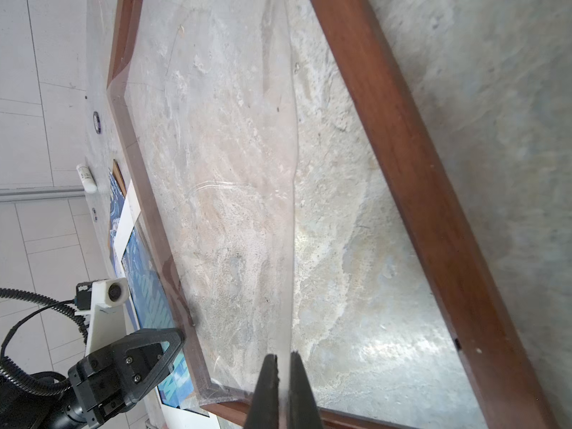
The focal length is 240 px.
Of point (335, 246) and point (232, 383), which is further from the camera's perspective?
point (232, 383)

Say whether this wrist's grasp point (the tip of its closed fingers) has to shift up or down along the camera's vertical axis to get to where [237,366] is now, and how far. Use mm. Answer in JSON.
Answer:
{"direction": "down", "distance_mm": 95}

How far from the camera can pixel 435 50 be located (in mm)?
96

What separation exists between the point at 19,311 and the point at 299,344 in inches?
36.14

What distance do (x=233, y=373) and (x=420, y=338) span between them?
21.9 centimetres

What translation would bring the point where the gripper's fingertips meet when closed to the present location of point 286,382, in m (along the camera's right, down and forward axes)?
(0.001, 0.054, 0.072)

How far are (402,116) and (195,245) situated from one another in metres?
0.240

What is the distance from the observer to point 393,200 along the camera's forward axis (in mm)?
107

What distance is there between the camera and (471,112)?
9.0 centimetres

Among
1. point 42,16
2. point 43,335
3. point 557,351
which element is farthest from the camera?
point 43,335

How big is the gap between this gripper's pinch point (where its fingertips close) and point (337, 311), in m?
0.062

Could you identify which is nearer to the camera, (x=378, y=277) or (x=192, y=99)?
(x=378, y=277)

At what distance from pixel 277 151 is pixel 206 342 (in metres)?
0.245

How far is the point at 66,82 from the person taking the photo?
21.50 inches

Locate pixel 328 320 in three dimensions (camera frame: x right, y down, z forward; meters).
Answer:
(0.027, 0.063, 0.149)

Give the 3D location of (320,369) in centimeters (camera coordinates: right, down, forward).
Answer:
(2.4, 10.0, 15.9)

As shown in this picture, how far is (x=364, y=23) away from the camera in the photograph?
4.23 inches

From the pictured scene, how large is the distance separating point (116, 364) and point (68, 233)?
73.9 cm

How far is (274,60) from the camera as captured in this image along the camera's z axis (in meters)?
0.153

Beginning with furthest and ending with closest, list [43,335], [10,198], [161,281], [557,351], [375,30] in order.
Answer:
1. [10,198]
2. [43,335]
3. [161,281]
4. [375,30]
5. [557,351]

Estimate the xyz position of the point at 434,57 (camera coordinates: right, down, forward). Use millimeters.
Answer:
(57, -56, 96)

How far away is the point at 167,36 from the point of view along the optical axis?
24.4cm

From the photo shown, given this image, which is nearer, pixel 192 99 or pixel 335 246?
pixel 335 246

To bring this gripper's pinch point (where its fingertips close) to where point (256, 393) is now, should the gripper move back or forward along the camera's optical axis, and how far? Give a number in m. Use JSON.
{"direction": "back", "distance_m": 0.021}

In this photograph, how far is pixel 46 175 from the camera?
2.393 feet

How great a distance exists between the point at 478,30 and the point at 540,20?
0.60 inches

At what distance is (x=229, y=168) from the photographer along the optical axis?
203mm
